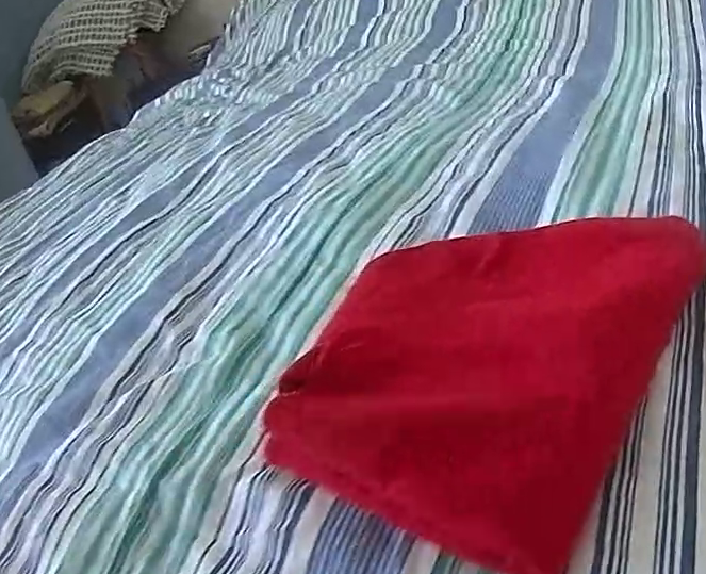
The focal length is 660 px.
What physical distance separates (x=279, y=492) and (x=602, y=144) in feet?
1.523

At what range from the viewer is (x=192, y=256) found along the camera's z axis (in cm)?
67.0

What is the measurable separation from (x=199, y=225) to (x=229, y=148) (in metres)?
0.271

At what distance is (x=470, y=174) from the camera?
24.74 inches

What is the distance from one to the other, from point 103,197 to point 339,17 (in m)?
0.739

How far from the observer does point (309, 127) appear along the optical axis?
0.942m

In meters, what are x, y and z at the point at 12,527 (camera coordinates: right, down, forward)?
(-0.261, 0.150, 0.418)

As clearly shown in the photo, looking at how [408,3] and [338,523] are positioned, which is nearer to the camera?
[338,523]

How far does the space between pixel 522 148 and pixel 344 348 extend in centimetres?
37.0

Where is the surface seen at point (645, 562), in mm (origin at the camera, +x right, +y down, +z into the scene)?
(125, 116, 243)

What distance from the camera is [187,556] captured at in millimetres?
341

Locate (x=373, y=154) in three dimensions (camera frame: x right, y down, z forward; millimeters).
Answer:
(17, -152, 751)

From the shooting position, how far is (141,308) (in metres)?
0.610

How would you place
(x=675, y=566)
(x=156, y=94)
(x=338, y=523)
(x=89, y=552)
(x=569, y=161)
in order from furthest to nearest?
(x=156, y=94) > (x=569, y=161) > (x=89, y=552) > (x=338, y=523) > (x=675, y=566)

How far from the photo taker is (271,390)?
43.7 centimetres

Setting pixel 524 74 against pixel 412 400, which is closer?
pixel 412 400

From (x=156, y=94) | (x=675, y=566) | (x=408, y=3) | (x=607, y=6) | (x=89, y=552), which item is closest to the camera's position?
(x=675, y=566)

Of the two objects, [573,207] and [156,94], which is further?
[156,94]

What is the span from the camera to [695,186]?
496 mm

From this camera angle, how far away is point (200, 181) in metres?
0.879

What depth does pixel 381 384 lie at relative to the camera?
34.4 cm

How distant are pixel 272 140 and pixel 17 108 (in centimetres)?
160.0

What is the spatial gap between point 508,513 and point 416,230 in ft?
1.052
